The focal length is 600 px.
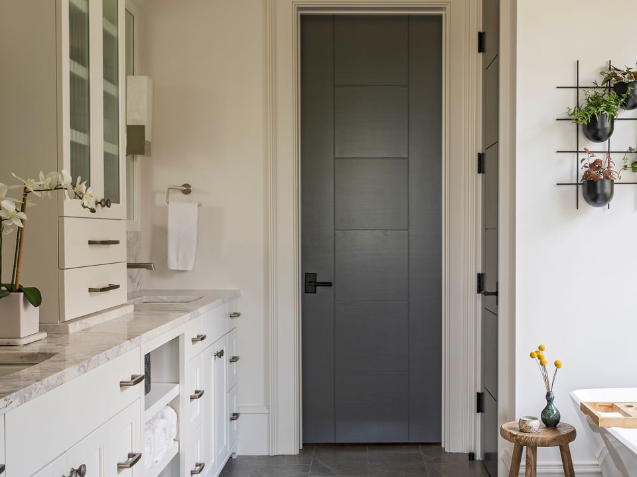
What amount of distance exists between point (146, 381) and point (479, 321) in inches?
69.5

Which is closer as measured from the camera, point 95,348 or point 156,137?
point 95,348

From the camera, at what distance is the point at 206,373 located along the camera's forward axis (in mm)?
2696

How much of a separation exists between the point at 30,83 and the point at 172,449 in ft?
4.54

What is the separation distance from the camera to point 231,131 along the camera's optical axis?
3.34 m

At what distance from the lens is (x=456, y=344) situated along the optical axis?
3.25 meters

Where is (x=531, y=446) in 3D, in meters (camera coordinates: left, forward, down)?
(-0.75, 2.06, 0.73)

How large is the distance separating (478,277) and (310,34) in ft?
5.48

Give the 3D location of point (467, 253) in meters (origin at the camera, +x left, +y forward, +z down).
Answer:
(-0.81, 3.21, 0.08)

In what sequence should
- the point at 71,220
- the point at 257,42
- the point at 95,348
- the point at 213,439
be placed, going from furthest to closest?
the point at 257,42
the point at 213,439
the point at 71,220
the point at 95,348

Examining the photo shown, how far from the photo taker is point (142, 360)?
1937mm

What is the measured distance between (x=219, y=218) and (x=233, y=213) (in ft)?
0.26

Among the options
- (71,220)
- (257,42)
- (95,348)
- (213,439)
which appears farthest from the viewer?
(257,42)

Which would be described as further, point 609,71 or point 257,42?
point 257,42

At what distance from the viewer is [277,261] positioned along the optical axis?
330 cm

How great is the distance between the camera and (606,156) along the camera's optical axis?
2.26 m

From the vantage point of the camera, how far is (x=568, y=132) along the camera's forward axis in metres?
2.29

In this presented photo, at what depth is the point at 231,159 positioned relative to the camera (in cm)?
334

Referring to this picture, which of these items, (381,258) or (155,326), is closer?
(155,326)

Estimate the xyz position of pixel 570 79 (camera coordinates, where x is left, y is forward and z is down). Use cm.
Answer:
(-99, 229, -63)

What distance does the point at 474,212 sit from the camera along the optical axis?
10.4 feet

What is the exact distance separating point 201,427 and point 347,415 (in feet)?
3.55

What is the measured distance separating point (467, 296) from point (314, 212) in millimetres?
983
